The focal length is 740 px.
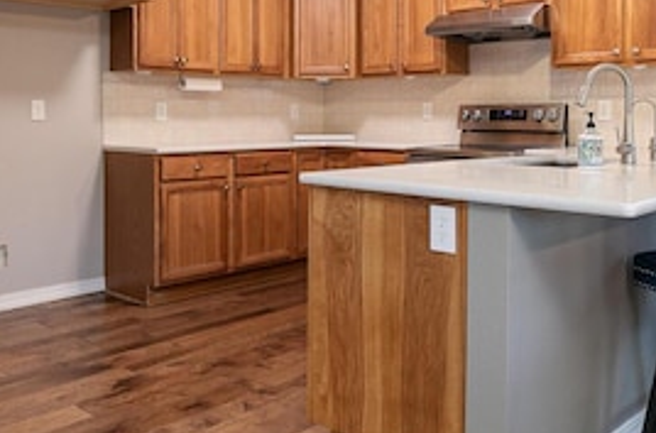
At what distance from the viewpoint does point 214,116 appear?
5302 mm

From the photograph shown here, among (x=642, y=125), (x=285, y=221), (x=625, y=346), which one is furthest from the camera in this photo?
(x=285, y=221)

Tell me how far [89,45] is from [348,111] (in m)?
2.16

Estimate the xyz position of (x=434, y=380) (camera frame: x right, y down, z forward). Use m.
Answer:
(0.30, 0.45, 2.16)

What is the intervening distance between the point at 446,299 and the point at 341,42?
356 cm

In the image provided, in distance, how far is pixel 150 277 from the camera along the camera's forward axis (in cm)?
440

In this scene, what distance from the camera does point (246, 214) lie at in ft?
15.8

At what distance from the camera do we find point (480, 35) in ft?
15.4

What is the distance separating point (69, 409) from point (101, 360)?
55 centimetres

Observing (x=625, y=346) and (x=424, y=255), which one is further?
(x=625, y=346)

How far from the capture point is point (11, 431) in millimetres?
2761

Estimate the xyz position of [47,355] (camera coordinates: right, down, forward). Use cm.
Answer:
(-129, 62, 358)

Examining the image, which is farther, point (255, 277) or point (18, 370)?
point (255, 277)

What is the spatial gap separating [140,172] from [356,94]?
209cm

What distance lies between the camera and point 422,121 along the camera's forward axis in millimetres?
5425

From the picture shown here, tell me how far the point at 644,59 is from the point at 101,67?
3237 mm

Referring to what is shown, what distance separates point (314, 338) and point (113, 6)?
282 cm

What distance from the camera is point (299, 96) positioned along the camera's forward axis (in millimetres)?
5889

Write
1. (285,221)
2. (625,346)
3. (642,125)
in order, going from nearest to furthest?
1. (625,346)
2. (642,125)
3. (285,221)

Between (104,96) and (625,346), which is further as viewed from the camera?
(104,96)

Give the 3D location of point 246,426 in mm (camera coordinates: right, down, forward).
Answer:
(-289, 734, 2784)

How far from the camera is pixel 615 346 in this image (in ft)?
8.06

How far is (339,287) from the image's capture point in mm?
2385
